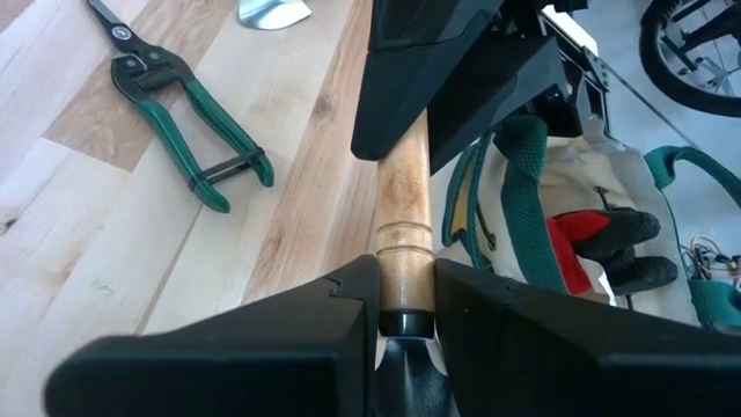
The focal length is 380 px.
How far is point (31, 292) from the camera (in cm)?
18.3
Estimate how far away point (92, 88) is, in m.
0.23
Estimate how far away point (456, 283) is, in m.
0.08
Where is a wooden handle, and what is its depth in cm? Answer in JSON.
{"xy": [402, 204], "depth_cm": 10.5}
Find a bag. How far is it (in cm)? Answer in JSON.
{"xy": [528, 177], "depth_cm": 19.7}
